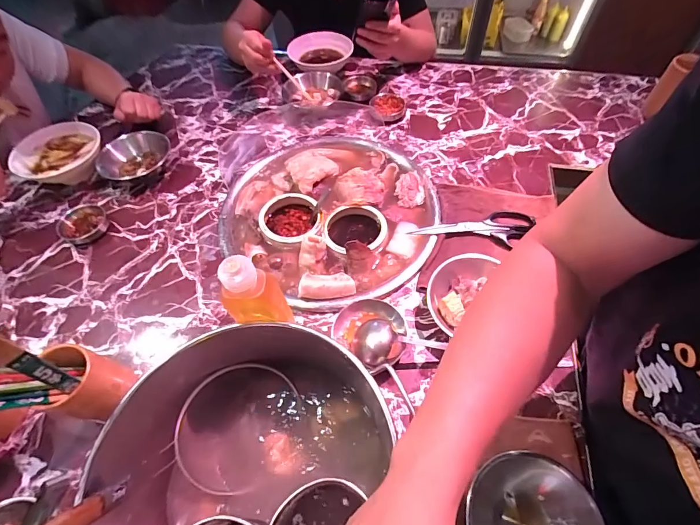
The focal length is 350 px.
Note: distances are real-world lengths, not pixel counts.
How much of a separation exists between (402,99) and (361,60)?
0.220 metres

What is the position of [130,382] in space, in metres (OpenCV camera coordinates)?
(-0.339, 0.185, 0.556)

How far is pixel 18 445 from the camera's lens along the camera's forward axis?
1.721 feet

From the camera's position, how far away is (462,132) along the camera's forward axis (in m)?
0.860

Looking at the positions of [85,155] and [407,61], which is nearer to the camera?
[85,155]

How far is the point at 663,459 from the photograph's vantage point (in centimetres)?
27.5

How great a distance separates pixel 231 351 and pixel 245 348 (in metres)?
0.022

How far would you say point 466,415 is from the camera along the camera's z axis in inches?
10.40

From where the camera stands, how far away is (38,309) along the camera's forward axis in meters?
0.640

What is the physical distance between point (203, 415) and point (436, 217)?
54.2 centimetres

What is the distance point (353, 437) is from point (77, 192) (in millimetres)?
771

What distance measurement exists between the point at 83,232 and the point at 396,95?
78.3 centimetres

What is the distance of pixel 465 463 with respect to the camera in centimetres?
24.5

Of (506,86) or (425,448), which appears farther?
(506,86)

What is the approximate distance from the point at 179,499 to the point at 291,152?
69.3 cm

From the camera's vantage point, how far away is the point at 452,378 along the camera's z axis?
291 mm

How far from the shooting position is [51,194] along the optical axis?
787 mm

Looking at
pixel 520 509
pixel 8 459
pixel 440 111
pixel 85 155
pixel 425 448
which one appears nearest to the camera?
pixel 425 448

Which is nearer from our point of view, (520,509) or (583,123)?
(520,509)

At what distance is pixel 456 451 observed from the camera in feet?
0.817

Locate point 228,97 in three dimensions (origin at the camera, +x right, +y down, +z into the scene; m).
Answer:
(-0.324, -0.441, 0.959)

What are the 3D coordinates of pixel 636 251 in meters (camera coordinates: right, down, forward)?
(0.216, -0.009, 0.259)

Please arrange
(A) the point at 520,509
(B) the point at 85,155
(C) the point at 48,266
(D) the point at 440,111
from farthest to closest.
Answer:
(D) the point at 440,111 → (B) the point at 85,155 → (C) the point at 48,266 → (A) the point at 520,509
